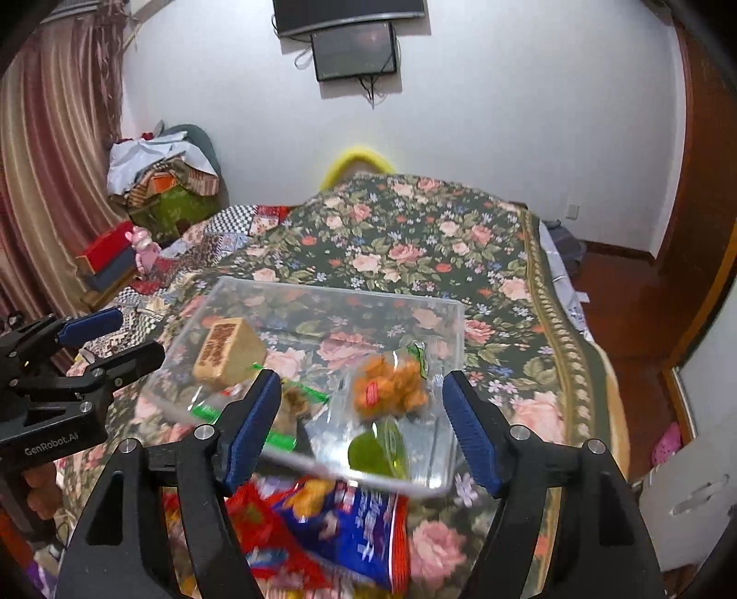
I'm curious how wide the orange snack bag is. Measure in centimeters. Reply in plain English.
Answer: The width of the orange snack bag is 6.1 centimetres.
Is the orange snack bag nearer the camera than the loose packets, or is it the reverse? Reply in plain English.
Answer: Out of the orange snack bag and the loose packets, closest to the camera is the loose packets.
